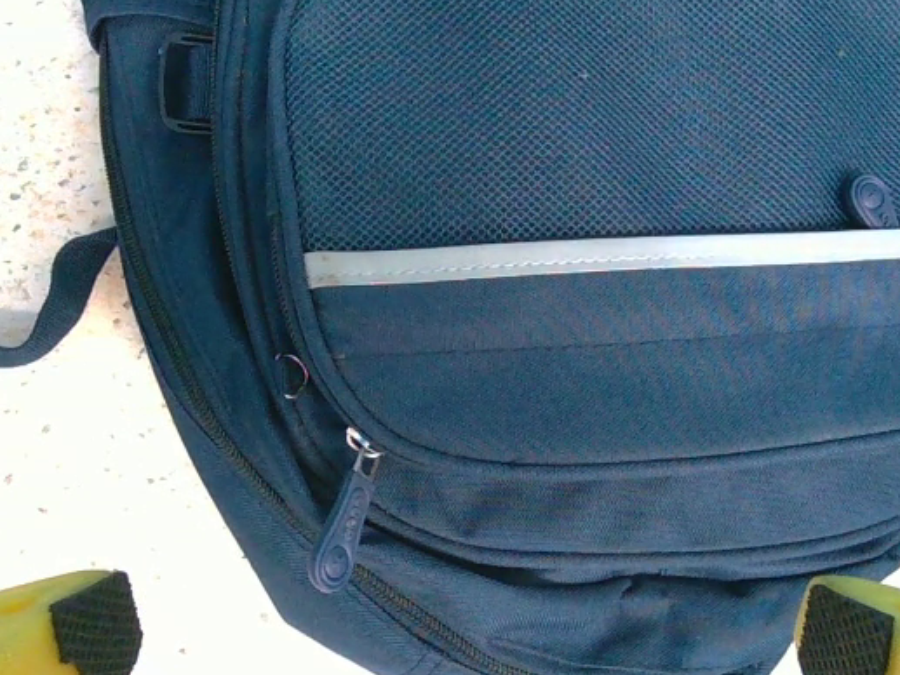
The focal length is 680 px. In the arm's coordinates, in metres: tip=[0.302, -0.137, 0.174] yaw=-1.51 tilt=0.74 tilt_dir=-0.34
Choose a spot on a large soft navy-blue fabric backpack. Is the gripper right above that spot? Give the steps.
Large soft navy-blue fabric backpack: pixel (629, 206)
Going straight down, the gripper lands at: (350, 558)
Gap right in the image ≈ 0.072 m
Gap up in the image ≈ 0.097 m
Image right, in the arm's axes = (cos(yaw), sin(yaw)) = (cos(-1.51), sin(-1.51)) = (0.061, -0.998)
Image up, in the arm's axes = (-sin(yaw), cos(yaw)) = (0.998, 0.061)
Move = gap right · image right + gap up · image up = 0.072 · (0.061, -0.998) + 0.097 · (0.998, 0.061) = (0.101, -0.066) m
Target = tip + move = (0.302, -0.137) + (0.101, -0.066) = (0.403, -0.203) m
Length of the move = √(0.101² + (-0.066)²) = 0.121 m
Lined up (within 0.02 m)? 0.121 ≥ 0.02, so no
